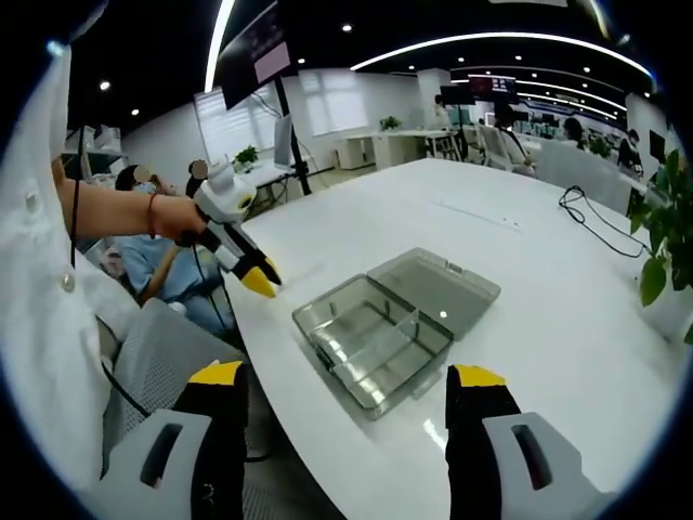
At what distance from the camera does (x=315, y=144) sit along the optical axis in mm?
4677

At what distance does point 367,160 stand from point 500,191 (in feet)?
15.212

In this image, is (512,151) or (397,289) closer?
(397,289)

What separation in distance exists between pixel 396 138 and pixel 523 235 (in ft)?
12.611

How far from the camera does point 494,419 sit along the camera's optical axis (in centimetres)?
7.5

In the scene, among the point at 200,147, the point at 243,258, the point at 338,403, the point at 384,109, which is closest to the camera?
the point at 338,403

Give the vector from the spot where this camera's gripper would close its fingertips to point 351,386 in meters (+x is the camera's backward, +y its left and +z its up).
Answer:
(-0.100, 0.000, -0.069)

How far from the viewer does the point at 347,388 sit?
193mm

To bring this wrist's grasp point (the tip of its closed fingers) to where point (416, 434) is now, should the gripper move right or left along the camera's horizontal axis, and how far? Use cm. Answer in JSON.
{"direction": "right", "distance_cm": 6.2}

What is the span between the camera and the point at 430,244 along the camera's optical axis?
43.5 centimetres

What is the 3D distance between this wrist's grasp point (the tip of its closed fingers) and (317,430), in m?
0.129

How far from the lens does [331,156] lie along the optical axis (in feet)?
16.256

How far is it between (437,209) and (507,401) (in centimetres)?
55.0

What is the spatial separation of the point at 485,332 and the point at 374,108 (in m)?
6.196

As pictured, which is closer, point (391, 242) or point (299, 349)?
point (299, 349)

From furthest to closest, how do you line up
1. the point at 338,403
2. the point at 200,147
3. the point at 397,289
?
the point at 200,147 → the point at 397,289 → the point at 338,403

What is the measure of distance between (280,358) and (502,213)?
594 mm

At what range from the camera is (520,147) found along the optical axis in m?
1.234

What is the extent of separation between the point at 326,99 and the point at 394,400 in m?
5.811

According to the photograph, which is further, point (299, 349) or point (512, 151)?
point (512, 151)

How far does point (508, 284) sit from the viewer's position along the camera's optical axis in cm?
29.8

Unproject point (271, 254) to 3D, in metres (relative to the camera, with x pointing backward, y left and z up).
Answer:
(-0.523, 0.180, 0.028)

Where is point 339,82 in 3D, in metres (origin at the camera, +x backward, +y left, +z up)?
(-4.274, 0.188, 4.439)

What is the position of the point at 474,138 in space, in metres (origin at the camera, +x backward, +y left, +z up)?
(-3.689, -2.650, 2.650)

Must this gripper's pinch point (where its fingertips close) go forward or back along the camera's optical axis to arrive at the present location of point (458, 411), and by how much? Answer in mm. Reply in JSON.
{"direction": "back", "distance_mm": 32}

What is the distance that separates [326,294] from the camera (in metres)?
0.300

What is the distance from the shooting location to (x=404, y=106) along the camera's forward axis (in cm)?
513.8
